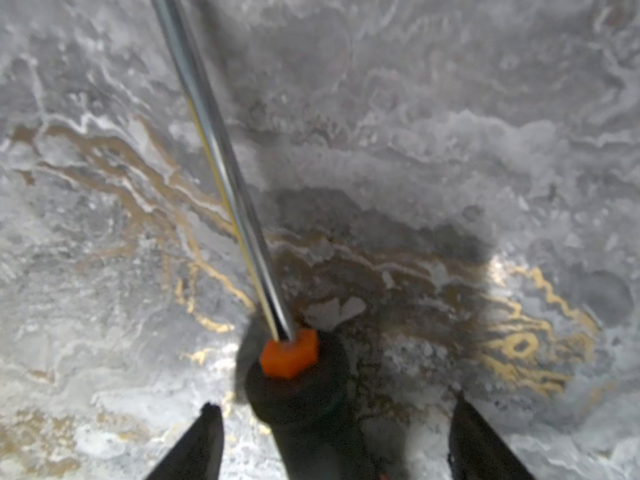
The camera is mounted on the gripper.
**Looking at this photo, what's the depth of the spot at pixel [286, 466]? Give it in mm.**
84 mm, roughly.

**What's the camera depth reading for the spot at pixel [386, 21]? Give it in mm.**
The spot at pixel [386, 21] sits about 69 mm away.

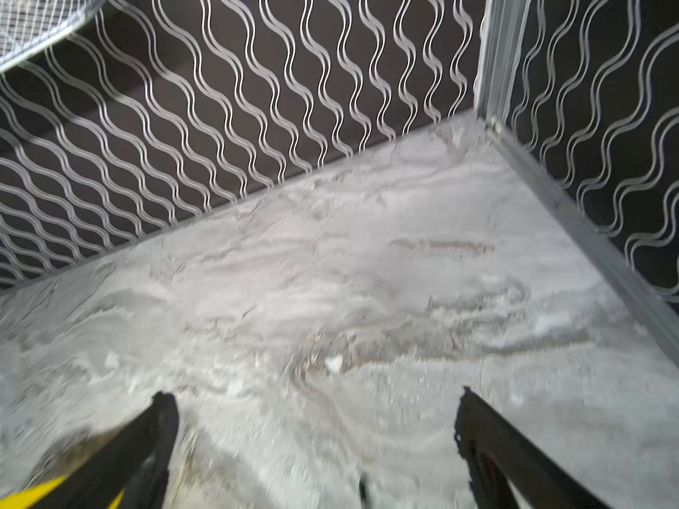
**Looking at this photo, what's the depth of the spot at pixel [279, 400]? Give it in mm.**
329 mm, roughly.

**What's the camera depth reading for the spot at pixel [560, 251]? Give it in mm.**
The spot at pixel [560, 251] sits about 329 mm away.

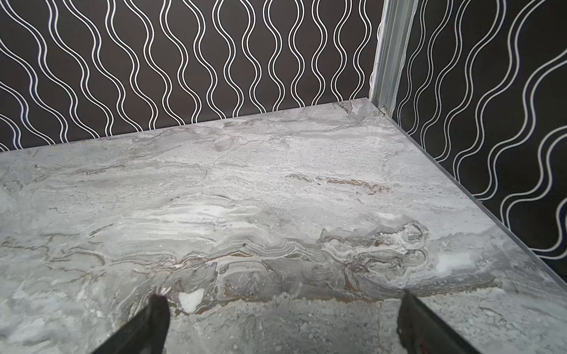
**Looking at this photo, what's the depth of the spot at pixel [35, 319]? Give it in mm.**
193 mm, roughly.

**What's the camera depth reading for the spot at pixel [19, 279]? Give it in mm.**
The spot at pixel [19, 279] sits about 221 mm away.

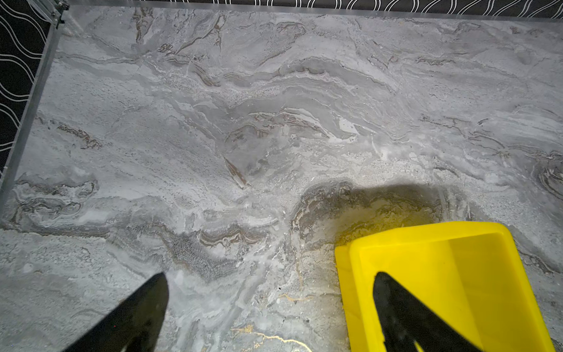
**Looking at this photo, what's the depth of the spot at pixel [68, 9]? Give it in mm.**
342 mm, roughly.

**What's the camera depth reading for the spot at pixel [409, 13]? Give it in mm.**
The spot at pixel [409, 13] sits about 431 mm away.

